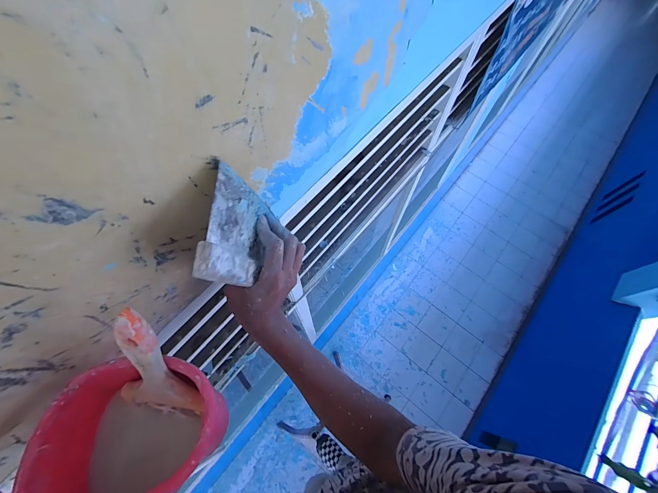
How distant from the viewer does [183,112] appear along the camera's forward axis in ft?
0.714

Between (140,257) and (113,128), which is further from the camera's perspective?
(140,257)

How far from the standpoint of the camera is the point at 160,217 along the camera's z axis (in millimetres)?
262

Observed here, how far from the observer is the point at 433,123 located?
0.969 metres

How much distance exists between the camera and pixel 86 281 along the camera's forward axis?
242 mm

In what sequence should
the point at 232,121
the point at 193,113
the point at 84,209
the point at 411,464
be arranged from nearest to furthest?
the point at 84,209
the point at 193,113
the point at 232,121
the point at 411,464

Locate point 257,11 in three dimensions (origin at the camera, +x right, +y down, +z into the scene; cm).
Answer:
(-5.5, -18.0, 21.8)

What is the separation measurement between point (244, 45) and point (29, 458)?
0.386 m

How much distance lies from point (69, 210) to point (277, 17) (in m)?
0.217

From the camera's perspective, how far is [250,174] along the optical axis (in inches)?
12.81

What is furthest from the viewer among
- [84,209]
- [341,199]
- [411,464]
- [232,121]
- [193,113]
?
[341,199]

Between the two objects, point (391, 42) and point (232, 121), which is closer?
point (232, 121)

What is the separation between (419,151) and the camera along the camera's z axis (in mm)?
1065

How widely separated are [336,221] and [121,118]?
62.0 centimetres

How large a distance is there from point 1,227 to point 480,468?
0.424 metres

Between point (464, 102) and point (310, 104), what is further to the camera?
point (464, 102)

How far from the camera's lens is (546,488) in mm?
214

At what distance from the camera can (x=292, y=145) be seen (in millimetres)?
358

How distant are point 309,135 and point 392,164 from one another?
1.893 ft

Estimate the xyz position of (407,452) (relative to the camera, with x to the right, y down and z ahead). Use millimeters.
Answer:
(93, 246, 340)

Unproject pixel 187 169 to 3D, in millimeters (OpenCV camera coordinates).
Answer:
(-126, -69, 254)

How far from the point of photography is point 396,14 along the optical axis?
0.365 m

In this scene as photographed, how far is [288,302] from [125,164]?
2.252 ft
